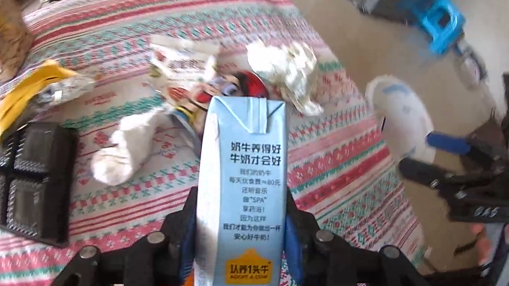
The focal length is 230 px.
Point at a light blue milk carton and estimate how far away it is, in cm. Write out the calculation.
Pixel: (241, 200)
Edge pixels: (196, 220), (284, 223)
Size in pixels = sqrt((284 - 196)**2 + (223 - 220)**2) = 88 px
Actual size ~ 3.7 cm
Distance = focal length * actual size / size in pixels = 230 * 3.7 / 88 = 9.7 cm
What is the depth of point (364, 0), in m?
1.037
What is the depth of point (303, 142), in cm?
23.9
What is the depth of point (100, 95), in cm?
21.0
